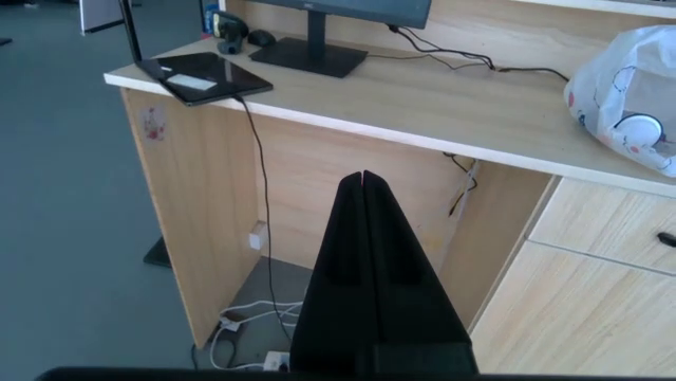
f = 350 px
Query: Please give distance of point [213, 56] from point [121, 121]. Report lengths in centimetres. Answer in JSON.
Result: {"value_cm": 189.8}
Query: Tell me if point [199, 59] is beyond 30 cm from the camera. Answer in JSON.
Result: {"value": true}
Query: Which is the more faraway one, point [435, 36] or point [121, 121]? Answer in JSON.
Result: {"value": "point [121, 121]"}
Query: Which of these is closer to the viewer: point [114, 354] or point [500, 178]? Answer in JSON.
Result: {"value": "point [500, 178]"}
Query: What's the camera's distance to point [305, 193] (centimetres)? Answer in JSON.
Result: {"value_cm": 127.9}
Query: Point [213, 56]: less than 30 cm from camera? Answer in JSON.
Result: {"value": false}
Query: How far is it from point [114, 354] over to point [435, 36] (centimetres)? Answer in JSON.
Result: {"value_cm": 143.8}
